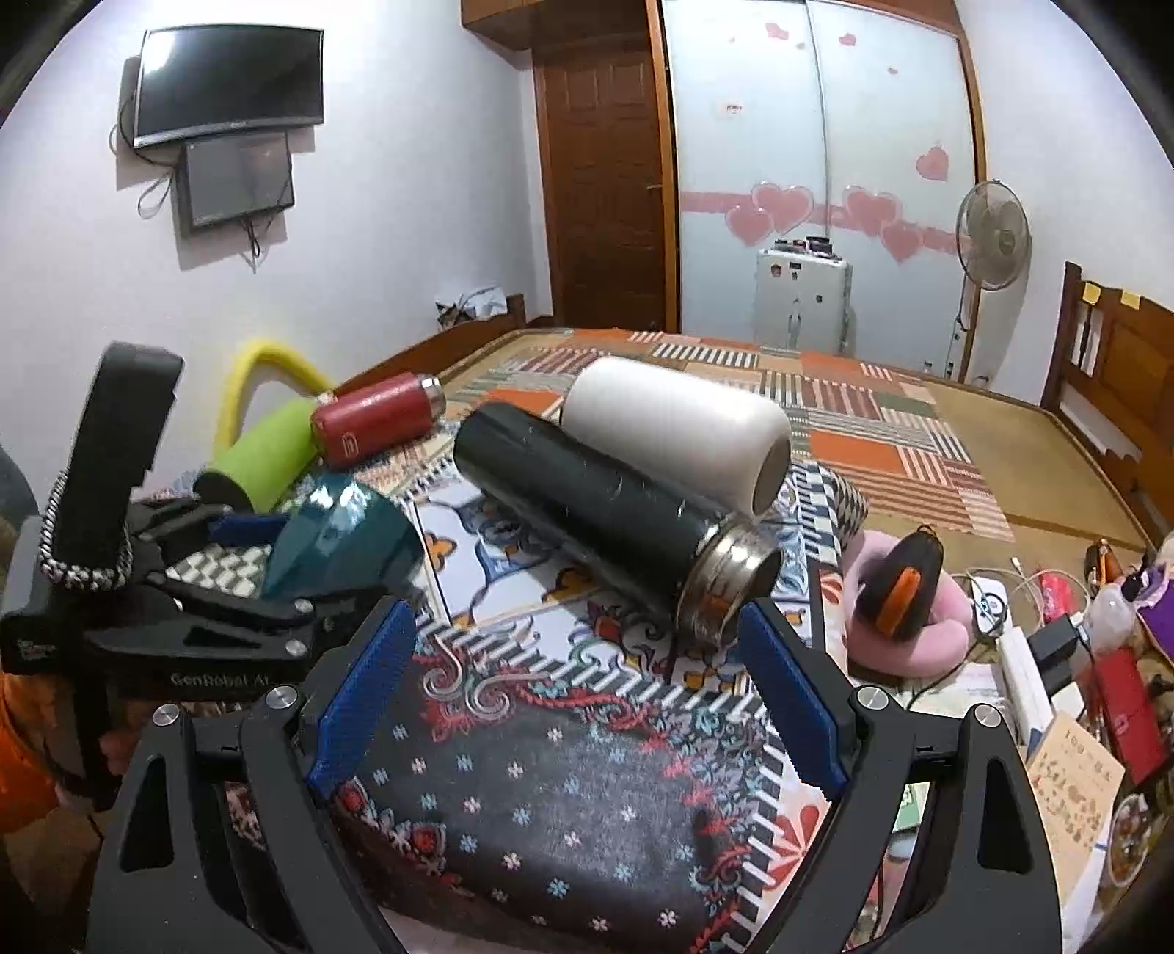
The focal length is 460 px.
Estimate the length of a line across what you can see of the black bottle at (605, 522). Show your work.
Real span ≈ 5.1 cm
Opposite edges: (579, 560), (641, 473)
Span in pixels = √((641 − 579)² + (560 − 473)²) = 107 px
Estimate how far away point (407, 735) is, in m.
0.161
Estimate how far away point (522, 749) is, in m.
0.158
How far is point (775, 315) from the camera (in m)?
1.552
